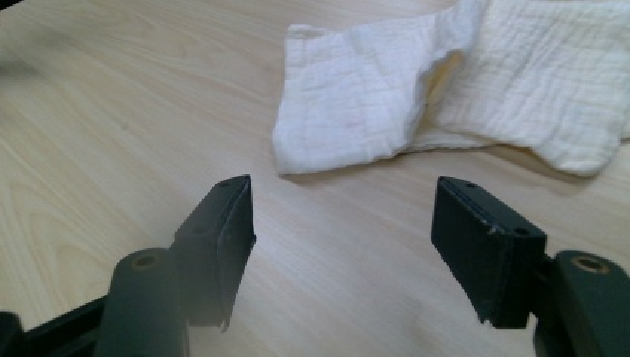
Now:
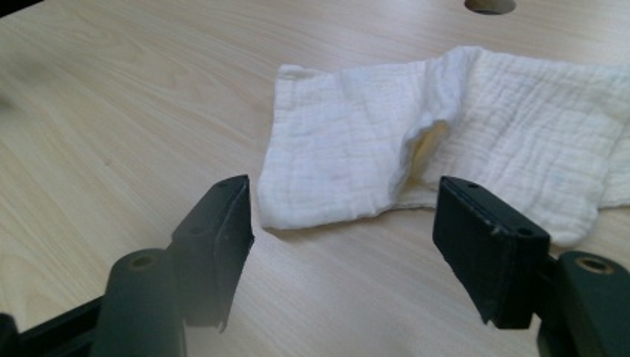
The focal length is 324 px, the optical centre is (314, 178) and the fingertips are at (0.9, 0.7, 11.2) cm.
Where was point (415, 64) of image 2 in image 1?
[425, 18]
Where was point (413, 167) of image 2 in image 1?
[427, 105]
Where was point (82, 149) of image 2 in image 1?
[99, 117]
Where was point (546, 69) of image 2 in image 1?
[561, 9]
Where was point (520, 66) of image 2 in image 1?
[534, 8]
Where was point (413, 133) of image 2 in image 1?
[428, 66]
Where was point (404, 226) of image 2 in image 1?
[421, 167]
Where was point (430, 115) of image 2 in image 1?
[443, 49]
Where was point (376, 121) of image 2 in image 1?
[388, 72]
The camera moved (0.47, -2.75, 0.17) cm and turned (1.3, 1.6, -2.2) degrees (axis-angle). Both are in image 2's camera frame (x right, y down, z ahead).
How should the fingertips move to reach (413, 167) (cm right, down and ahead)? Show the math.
Same point in image 1: (427, 105)
Lens distortion: small
Corrected for the turn = (427, 105) rotated by (-1.3, -1.6, 2.2) degrees = (419, 117)
Parallax in y = 117 - 167 = -50 px
Pixels from centre = 117 - 178 = -61 px
Depth = (focal length * move down - pixels from centre * move ahead) / parallax = (324 * (-2.75) - (-61) * 0.17) / (-50) = (-891 - (-10.37)) / (-50) = -880.63 / (-50) = 17.6 cm
Right of the camera = (x - centre x) * depth / focal length = (413 - 314) * 17.6 / 324 = 5.4 cm
Down from the camera = (y - centre y) * depth / focal length = (167 - 178) * 17.6 / 324 = -0.6 cm
Offset = (right, down, depth) - fingertips = (5.4, -0.6, 17.6) - (0.9, 0.7, 11.2) = (4.5, -1.3, 6.4) cm
Between the fingers? no
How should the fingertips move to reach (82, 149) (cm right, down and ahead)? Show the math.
Same point in image 1: (99, 117)
Lens distortion: small
Corrected for the turn = (99, 117) rotated by (-1.3, -1.6, 2.2) degrees = (89, 115)
Parallax in y = 115 - 149 = -34 px
Pixels from centre = 115 - 178 = -63 px
Depth = (focal length * move down - pixels from centre * move ahead) / parallax = (324 * (-2.75) - (-63) * 0.17) / (-34) = (-891 - (-10.71)) / (-34) = -880.29 / (-34) = 25.9 cm
Right of the camera ~ -18.7 cm
Down from the camera ~ -2.3 cm
Offset = (right, down, depth) - fingertips = (-18.7, -2.3, 25.9) - (0.9, 0.7, 11.2) = (-19.6, -3.0, 14.7) cm
Between the fingers? no
